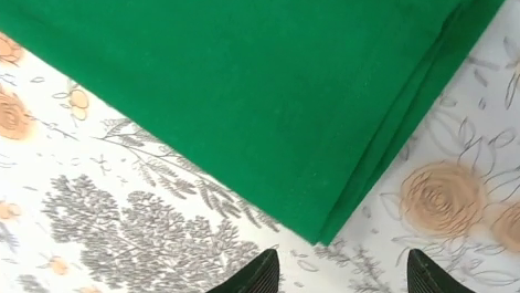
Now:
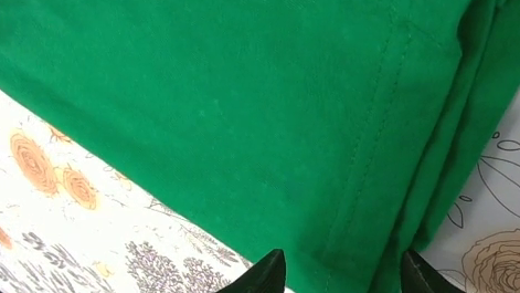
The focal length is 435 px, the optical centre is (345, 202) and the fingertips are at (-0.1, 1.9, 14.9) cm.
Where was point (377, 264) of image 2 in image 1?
[344, 186]
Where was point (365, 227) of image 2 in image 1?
[341, 153]
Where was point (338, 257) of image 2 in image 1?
[315, 178]
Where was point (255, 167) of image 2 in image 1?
[251, 101]
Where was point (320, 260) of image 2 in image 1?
[299, 179]
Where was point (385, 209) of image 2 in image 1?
[359, 139]
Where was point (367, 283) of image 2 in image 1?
[333, 201]
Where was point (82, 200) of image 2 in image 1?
[4, 128]
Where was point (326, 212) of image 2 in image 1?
[310, 141]
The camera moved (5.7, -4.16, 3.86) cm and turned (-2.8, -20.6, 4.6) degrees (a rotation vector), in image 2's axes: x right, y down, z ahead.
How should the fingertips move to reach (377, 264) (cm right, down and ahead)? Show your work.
In image 1: (344, 186)
Lens distortion: small
Corrected for the turn = (344, 186) rotated by (2.8, 20.6, -4.6) degrees = (505, 156)
Shift in x = 505 − 377 = 128 px
Pixels from centre = 505 − 345 = 160 px
Depth = (focal length × move right − pixels from centre × move ahead) / shift = (435 × 5.7 − 160 × 3.86) / 128 = (2479.5 − 617.6) / 128 = 1861.9 / 128 = 14.5 cm
Right of the camera = (x − centre x) × depth / focal length = (377 − 345) × 14.5 / 435 = 1.1 cm
Down from the camera = (y − centre y) × depth / focal length = (264 − 202) × 14.5 / 435 = 2.1 cm
Offset = (right, down, depth) − fingertips = (1.1, 2.1, 14.5) − (-0.1, 1.9, 14.9) = (1.2, 0.2, -0.4) cm
If I closed now, would that point be between the fingertips? yes
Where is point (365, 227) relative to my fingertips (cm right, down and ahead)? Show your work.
In image 1: (341, 153)
Lens distortion: small
Corrected for the turn = (341, 153) rotated by (2.8, 20.6, -4.6) degrees = (499, 121)
Shift in x = 499 − 365 = 134 px
Pixels from centre = 499 − 345 = 154 px
Depth = (focal length × move right − pixels from centre × move ahead) / shift = (435 × 5.7 − 154 × 3.86) / 134 = (2479.5 − 594.44) / 134 = 1885.06 / 134 = 14.1 cm
Right of the camera = (x − centre x) × depth / focal length = (365 − 345) × 14.1 / 435 = 0.6 cm
Down from the camera = (y − centre y) × depth / focal length = (227 − 202) × 14.1 / 435 = 0.8 cm
Offset = (right, down, depth) − fingertips = (0.6, 0.8, 14.1) − (-0.1, 1.9, 14.9) = (0.7, -1.1, -0.8) cm
If I closed now, would that point be between the fingertips? maybe
